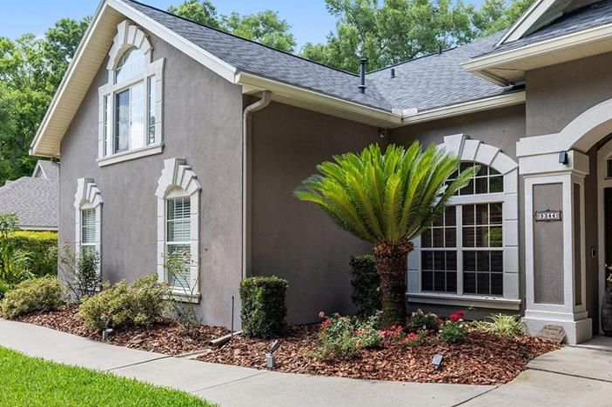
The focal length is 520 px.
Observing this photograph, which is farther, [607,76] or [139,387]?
[607,76]

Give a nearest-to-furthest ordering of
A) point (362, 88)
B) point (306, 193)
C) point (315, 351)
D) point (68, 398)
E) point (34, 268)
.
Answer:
1. point (68, 398)
2. point (315, 351)
3. point (306, 193)
4. point (362, 88)
5. point (34, 268)

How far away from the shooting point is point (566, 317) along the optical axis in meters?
7.53

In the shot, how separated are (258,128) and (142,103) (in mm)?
3838

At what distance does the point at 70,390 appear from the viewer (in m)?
5.40

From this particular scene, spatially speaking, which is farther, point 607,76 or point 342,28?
point 342,28

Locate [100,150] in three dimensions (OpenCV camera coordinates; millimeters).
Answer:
(-4783, -1214, 12343)

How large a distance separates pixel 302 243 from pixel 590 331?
4882 mm

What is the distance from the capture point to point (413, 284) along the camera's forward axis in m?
10.1

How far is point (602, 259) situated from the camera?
27.3ft

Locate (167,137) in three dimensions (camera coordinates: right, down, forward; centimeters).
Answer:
(-271, -128, 1037)

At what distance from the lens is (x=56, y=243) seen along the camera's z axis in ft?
57.3

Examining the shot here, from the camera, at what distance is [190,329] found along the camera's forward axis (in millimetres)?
8681

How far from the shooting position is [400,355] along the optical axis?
6433mm

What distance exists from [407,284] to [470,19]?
23642 millimetres

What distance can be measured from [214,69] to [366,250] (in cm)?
448

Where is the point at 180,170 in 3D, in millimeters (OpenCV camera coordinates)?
(-2324, -614, 9772)

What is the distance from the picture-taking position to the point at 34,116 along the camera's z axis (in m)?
33.5

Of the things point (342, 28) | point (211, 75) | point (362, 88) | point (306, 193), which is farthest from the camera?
point (342, 28)

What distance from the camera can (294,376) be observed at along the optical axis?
5.98m

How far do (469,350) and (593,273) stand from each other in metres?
3.13

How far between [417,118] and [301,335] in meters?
4.72

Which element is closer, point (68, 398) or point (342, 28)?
point (68, 398)
